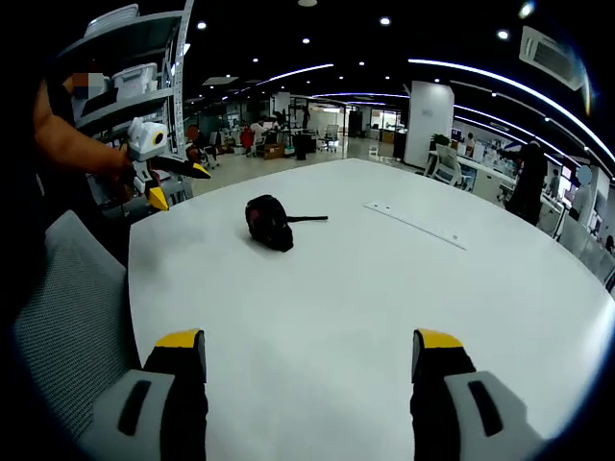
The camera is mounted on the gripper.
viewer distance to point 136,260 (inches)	12
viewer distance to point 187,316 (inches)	9
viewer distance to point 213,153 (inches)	155
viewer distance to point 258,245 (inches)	15
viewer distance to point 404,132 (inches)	192
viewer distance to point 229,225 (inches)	17
